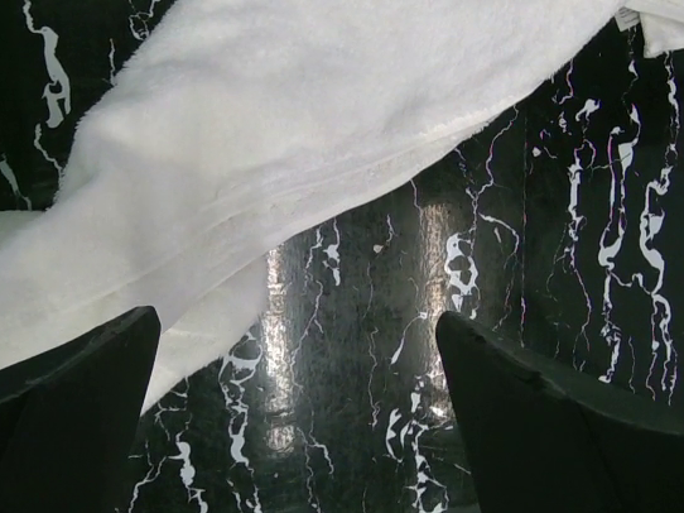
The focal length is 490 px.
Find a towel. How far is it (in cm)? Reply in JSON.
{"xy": [308, 76], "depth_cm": 27.4}
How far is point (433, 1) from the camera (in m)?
0.29
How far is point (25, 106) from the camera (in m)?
0.26
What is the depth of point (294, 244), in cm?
30.7
